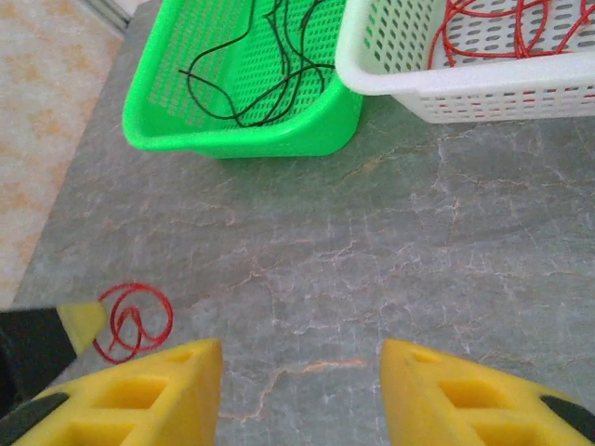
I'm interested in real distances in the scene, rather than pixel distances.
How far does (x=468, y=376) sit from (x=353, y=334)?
8.83 inches

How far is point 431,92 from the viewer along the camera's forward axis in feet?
0.674

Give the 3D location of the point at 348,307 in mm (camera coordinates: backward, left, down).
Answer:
(-296, -38, 71)

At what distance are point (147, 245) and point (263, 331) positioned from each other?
0.678 ft

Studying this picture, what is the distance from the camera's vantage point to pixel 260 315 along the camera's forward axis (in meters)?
0.334

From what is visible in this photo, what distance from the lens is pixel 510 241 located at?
0.835 feet

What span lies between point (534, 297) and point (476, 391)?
0.205m

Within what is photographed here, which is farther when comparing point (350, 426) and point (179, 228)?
point (179, 228)

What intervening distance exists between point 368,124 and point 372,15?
10.2 cm

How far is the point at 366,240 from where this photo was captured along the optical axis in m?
0.307

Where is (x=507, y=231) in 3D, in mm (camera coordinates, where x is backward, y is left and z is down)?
(-257, -147, 8)

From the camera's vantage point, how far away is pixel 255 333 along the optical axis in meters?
0.331

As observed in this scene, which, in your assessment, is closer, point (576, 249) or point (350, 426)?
point (576, 249)

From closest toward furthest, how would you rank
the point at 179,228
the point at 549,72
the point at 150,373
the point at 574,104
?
the point at 150,373 → the point at 549,72 → the point at 574,104 → the point at 179,228

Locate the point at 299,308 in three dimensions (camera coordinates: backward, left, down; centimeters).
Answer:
(-31.7, 0.1, 7.7)

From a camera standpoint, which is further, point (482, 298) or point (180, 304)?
point (180, 304)

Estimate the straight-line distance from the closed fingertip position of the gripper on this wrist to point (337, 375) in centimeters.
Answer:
21.0

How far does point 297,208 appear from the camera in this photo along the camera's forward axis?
35.3cm

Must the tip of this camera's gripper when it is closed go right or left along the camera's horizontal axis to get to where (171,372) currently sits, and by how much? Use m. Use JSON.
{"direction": "left", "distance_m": 0.026}

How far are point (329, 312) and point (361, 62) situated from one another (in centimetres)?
19.3

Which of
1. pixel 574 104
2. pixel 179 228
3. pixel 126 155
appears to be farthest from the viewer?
pixel 126 155

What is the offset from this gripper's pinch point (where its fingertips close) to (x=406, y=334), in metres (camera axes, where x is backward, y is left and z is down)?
(-0.175, -0.078, 0.049)

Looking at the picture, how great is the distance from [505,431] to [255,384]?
0.287 metres

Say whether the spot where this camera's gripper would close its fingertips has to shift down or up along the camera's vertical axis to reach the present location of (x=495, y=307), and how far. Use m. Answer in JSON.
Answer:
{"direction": "down", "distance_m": 0.024}

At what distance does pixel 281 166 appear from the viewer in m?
0.380

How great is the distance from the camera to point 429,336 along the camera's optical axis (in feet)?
0.852

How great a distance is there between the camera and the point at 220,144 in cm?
29.4
